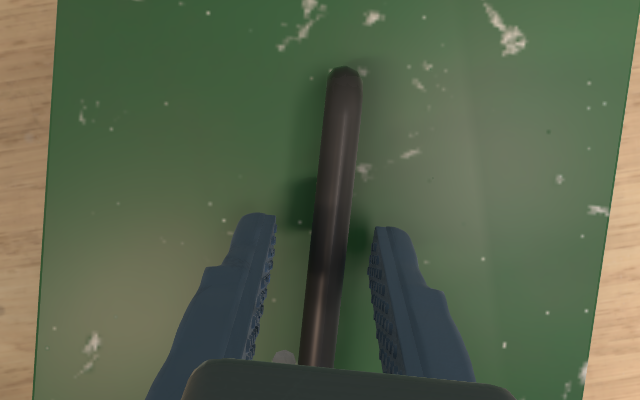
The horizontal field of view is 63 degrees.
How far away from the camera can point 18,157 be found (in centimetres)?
36.5

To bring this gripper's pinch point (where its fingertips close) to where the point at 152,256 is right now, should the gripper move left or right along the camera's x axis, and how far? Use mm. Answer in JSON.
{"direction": "left", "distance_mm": 63}

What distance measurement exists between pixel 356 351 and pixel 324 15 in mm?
124

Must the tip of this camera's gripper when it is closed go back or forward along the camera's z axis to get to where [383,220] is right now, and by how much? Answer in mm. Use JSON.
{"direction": "forward", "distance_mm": 24}

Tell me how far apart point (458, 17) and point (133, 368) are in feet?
0.576

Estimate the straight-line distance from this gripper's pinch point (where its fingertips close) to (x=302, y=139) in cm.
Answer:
4.2

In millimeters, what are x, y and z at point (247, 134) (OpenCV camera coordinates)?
(-26, -24, 189)

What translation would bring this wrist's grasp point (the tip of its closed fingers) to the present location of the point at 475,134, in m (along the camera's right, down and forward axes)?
(0.056, -0.038, 0.022)

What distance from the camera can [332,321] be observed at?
16.1cm

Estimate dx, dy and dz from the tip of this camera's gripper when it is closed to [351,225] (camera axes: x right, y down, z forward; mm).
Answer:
(11, -5, 24)

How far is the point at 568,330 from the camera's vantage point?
0.642 feet

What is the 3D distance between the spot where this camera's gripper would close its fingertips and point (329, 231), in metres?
0.011

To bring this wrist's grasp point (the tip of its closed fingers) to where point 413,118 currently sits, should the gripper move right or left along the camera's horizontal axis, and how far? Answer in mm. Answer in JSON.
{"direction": "right", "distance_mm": 33}

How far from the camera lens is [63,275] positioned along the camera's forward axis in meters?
0.192

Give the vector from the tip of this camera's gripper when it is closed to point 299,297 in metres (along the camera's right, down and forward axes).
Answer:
(-0.009, 0.022, 0.026)

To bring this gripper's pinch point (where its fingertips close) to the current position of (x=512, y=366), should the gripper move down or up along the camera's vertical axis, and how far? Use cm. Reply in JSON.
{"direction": "down", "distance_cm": 4.9}

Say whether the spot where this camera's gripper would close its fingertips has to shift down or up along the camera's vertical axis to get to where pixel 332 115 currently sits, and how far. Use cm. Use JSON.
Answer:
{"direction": "up", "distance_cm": 3.9}

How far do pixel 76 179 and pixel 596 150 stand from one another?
19.0cm

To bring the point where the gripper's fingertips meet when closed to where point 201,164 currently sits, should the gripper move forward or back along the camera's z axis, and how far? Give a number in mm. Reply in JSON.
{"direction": "forward", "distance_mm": 21}

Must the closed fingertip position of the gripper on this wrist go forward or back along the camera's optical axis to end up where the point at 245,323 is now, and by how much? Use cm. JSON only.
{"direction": "back", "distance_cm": 5.9}
